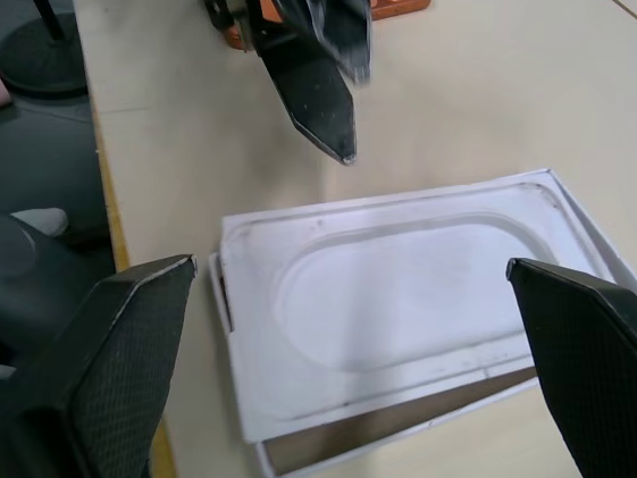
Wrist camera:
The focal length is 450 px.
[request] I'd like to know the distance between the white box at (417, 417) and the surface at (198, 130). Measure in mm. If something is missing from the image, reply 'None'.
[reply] 182 millimeters.
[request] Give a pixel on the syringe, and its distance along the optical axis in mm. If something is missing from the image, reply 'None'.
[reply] None
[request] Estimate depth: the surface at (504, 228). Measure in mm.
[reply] 212 millimeters.
